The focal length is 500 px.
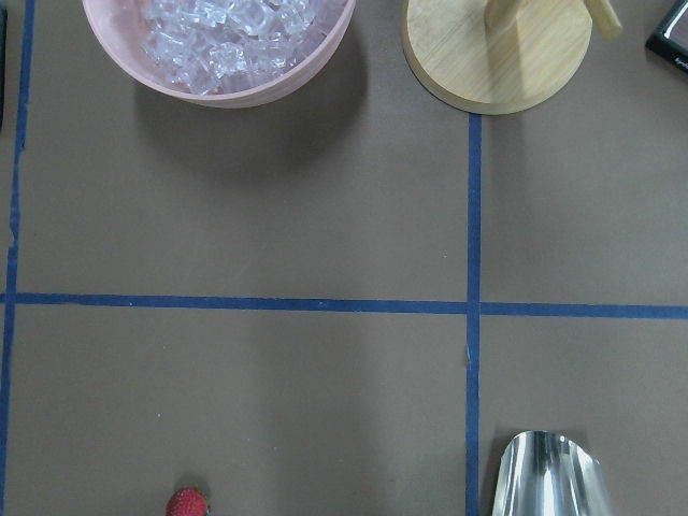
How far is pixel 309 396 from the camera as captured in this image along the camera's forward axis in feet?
1.340

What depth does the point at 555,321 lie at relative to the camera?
0.393 metres

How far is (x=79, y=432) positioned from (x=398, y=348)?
0.283m

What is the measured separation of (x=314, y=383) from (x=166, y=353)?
0.129 meters

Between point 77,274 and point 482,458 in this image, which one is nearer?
point 482,458

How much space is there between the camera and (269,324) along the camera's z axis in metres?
0.415

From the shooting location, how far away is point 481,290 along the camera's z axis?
40.0cm

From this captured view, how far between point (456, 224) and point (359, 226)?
79 mm

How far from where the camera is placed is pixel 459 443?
1.295 feet

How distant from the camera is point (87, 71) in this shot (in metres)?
0.443

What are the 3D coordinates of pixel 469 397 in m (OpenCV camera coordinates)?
(0.099, 0.112, 0.396)

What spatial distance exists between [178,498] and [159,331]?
0.439 feet

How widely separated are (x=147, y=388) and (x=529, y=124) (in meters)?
0.386

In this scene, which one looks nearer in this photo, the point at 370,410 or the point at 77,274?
the point at 370,410

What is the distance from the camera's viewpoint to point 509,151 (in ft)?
1.324

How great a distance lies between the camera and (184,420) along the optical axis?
0.417 meters

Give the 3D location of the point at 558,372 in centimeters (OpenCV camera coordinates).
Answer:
(16.7, 9.1, 39.0)

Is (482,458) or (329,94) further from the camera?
(329,94)

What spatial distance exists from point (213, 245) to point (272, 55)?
0.161 m

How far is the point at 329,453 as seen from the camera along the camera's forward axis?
40.4 cm

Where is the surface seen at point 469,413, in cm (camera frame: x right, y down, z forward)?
(9.8, 12.5, 39.5)
